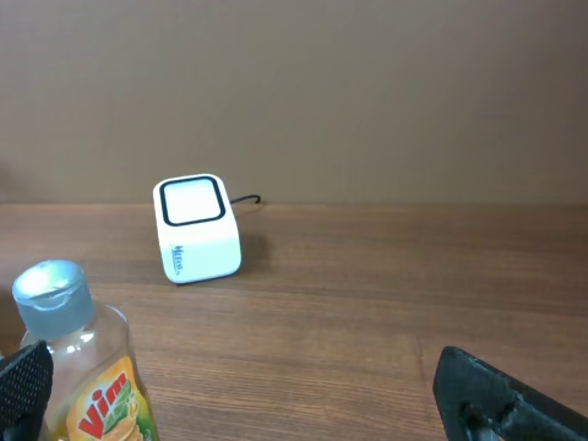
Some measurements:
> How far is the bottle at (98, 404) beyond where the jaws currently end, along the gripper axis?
The bottle at (98, 404): 6.3 centimetres.
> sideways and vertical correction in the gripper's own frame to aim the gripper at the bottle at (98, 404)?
Shift 7.0 centimetres left and 8.9 centimetres down.
